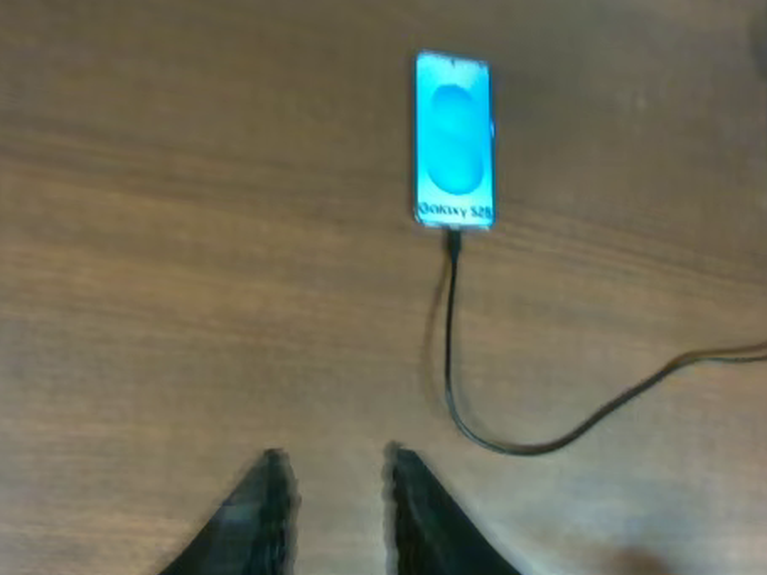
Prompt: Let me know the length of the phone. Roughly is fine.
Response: ~146 millimetres

